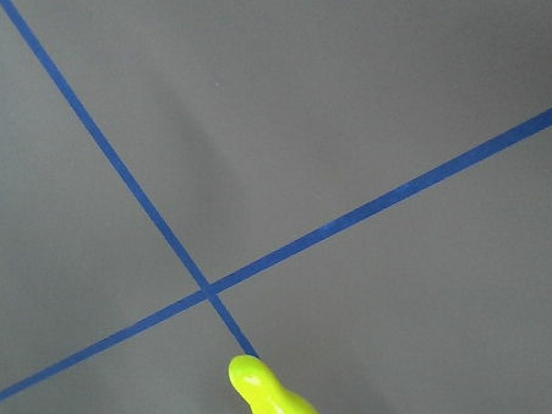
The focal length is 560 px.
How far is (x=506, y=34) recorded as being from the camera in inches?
13.90

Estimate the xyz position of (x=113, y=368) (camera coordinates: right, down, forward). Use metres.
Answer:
(-0.160, 0.159, 0.548)

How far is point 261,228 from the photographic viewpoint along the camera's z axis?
0.448 meters

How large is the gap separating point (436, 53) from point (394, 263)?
0.501ft

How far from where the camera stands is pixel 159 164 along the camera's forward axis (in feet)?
1.491

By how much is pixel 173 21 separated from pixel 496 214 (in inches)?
10.46

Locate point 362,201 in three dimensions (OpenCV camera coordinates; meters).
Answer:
(0.064, -0.004, 0.416)

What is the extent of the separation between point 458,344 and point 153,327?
0.267m

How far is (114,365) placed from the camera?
546 millimetres

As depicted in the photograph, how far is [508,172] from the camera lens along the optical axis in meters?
0.379

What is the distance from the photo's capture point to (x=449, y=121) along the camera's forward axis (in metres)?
0.380

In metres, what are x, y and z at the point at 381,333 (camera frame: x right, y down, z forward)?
(0.084, 0.102, 0.448)

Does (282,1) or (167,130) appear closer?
(282,1)

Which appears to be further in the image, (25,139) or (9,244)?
(9,244)

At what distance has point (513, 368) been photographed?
424 millimetres

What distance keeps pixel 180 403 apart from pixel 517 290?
32.4 centimetres

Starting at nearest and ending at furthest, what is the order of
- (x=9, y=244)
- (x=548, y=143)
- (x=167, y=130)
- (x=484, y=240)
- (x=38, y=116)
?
(x=548, y=143)
(x=484, y=240)
(x=167, y=130)
(x=38, y=116)
(x=9, y=244)

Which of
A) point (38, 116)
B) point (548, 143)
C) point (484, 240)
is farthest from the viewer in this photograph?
point (38, 116)

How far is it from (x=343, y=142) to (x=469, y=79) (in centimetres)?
9.2

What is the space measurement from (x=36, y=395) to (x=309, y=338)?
0.325 metres

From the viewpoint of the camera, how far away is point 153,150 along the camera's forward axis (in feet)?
1.483

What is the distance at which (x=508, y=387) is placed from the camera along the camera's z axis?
43.0 cm
